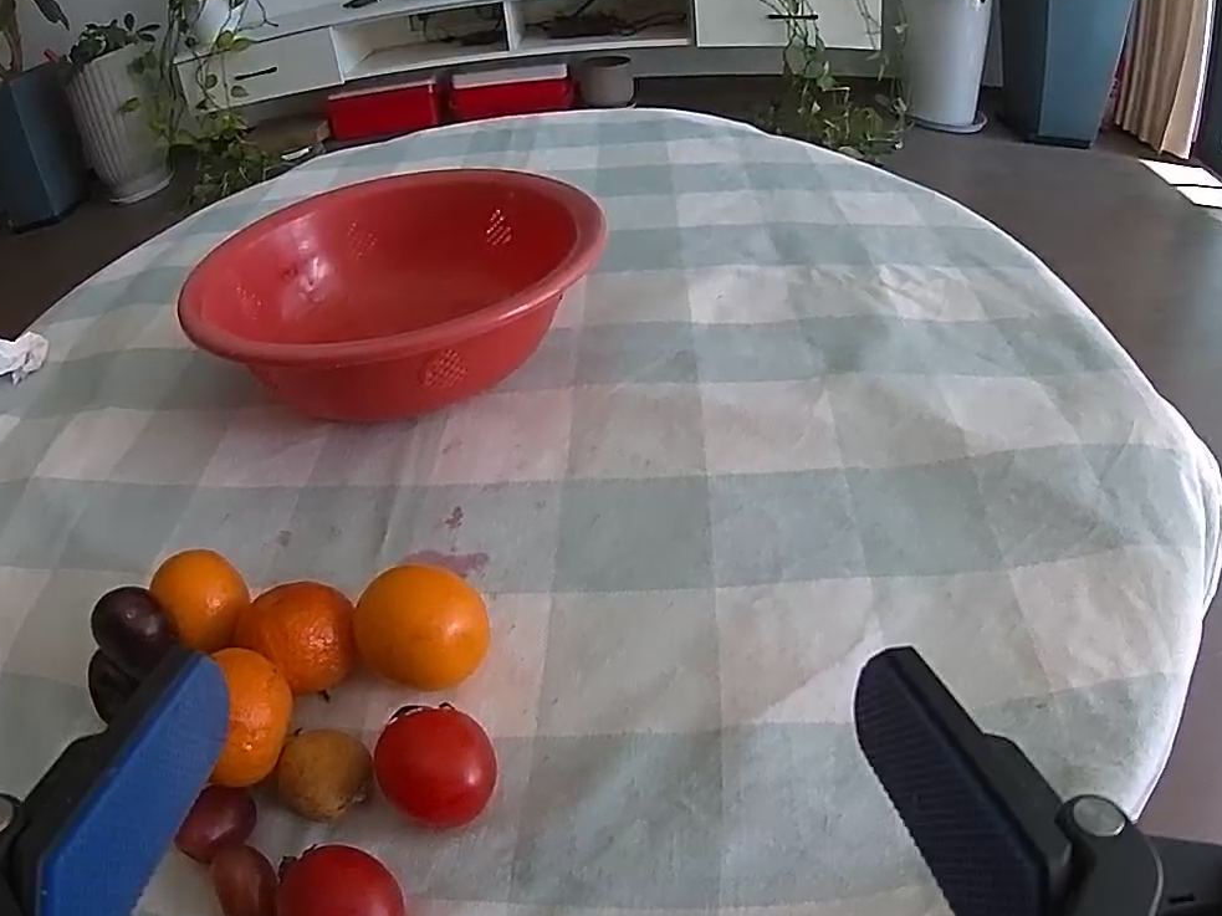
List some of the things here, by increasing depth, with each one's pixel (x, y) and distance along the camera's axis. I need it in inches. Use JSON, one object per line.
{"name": "red tomato", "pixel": [438, 766], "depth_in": 7.0}
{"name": "brown round fruit", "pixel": [321, 774], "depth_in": 7.2}
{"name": "orange fruit", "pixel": [260, 700], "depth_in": 7.2}
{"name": "orange fruit", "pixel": [419, 627], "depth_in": 8.3}
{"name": "orange fruit", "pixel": [305, 629], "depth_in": 8.3}
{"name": "orange fruit", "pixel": [203, 593], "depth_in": 8.9}
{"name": "red plastic basin", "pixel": [409, 295], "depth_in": 16.0}
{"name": "potted plant", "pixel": [107, 101], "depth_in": 75.0}
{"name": "red storage box", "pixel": [525, 90], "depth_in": 81.1}
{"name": "red storage box", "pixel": [382, 111], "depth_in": 83.8}

